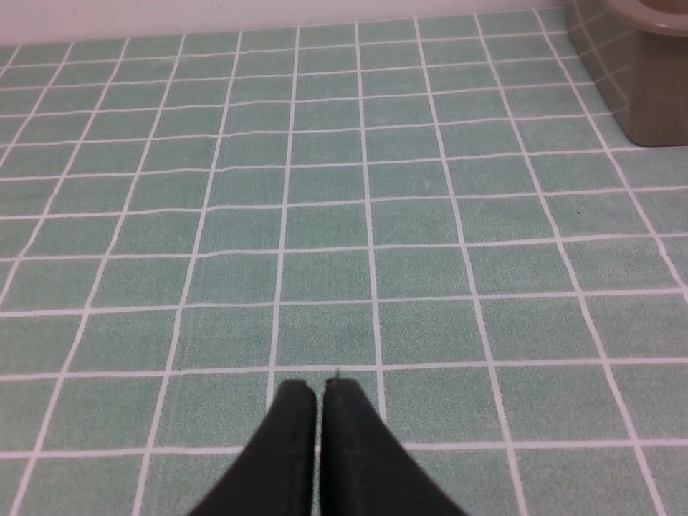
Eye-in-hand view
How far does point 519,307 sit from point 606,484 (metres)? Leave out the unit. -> 0.090
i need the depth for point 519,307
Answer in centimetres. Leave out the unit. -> 31.0
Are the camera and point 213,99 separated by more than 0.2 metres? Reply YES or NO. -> YES
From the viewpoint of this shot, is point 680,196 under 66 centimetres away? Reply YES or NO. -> YES
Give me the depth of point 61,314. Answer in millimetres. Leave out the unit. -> 318
